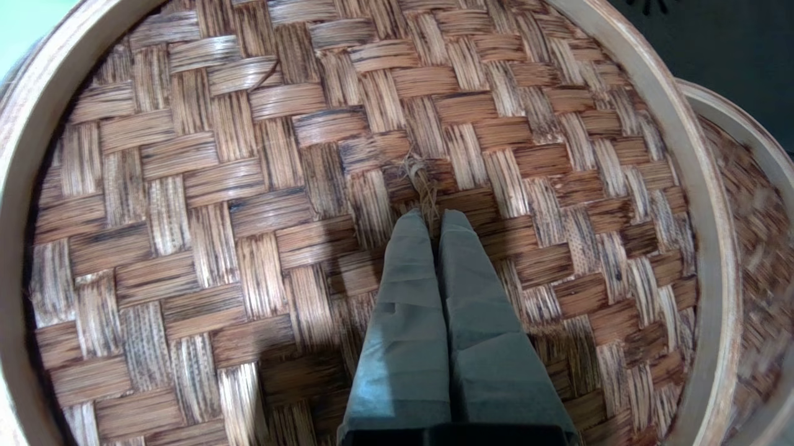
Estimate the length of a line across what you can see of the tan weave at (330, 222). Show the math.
Actual span: about 25.1 cm
Opposite edges: (34, 223), (688, 221)
Span in the image = sqrt((688 - 34)^2 + (223 - 221)^2) = 654 px
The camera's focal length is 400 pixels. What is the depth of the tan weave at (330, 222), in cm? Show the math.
Depth = focal length * actual span / span in the image = 400 * 25.1 / 654 = 15.4 cm
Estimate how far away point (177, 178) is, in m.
0.141
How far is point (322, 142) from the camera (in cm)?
15.0
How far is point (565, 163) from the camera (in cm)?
16.8
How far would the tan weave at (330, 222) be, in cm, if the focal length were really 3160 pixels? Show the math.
Depth = focal length * actual span / span in the image = 3160 * 25.1 / 654 = 121.3 cm
